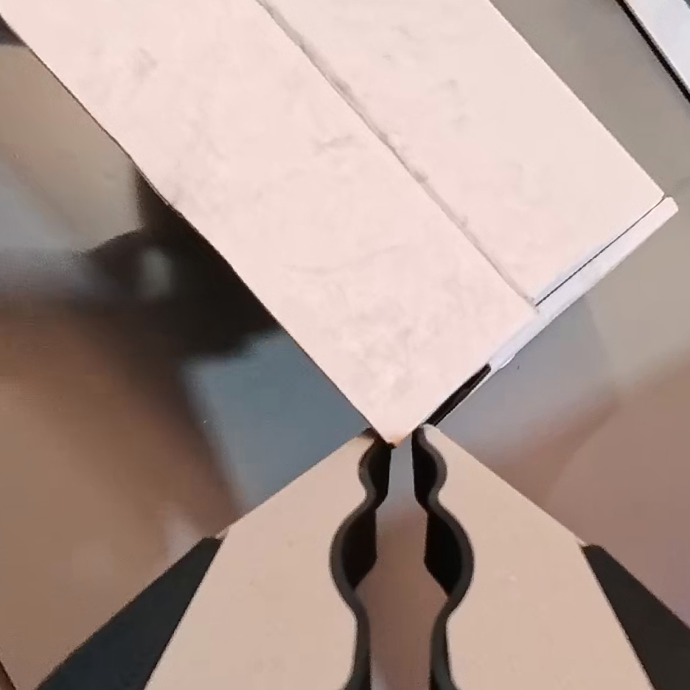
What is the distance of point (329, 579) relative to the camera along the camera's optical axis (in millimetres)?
82

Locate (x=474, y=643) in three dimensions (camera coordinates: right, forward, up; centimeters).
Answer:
(1.7, 6.9, -3.9)

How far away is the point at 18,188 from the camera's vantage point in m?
0.220

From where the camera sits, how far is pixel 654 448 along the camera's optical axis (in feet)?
0.742

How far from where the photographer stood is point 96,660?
71mm

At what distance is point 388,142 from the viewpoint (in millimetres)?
158

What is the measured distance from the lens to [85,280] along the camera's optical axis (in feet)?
0.686

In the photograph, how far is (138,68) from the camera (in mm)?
150

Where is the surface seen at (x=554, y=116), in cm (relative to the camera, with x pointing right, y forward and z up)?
(6.5, 19.3, 6.4)

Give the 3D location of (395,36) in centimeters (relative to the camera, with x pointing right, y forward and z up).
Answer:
(1.6, 18.2, 7.8)

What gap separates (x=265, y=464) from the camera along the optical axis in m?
0.191

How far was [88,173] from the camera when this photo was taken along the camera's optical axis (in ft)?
0.750
